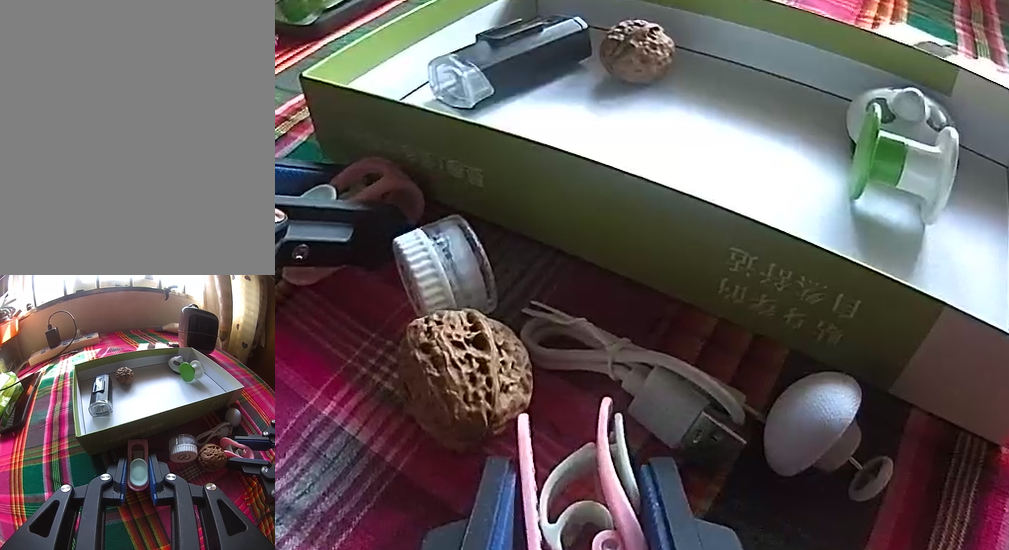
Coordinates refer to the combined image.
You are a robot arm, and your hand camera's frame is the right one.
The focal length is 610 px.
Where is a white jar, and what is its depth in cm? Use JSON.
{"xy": [445, 259], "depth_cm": 14.0}
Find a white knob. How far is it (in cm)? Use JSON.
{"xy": [815, 422], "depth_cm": 11.4}
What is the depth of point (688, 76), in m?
0.236
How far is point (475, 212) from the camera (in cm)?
17.9
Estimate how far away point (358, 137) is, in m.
0.184
